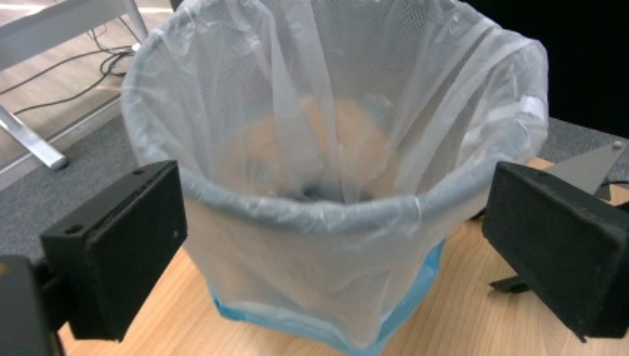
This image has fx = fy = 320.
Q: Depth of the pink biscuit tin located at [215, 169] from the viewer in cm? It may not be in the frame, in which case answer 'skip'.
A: skip
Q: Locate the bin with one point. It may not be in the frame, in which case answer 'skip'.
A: [476, 111]
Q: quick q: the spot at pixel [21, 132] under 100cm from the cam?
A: No
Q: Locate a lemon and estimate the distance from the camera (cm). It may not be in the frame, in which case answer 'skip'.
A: skip
